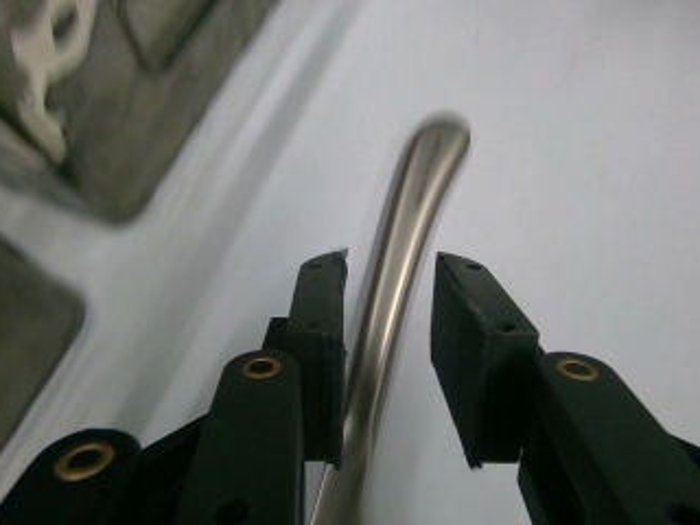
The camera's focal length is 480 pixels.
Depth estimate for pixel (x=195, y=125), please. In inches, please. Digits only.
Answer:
6.4
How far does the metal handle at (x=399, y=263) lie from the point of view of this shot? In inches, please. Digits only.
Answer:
5.9
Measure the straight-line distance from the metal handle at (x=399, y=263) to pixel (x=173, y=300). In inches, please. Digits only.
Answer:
2.7
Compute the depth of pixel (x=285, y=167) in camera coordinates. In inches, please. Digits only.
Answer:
6.4
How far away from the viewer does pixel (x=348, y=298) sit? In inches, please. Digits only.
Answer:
5.7
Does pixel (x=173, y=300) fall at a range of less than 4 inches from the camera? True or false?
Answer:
False.
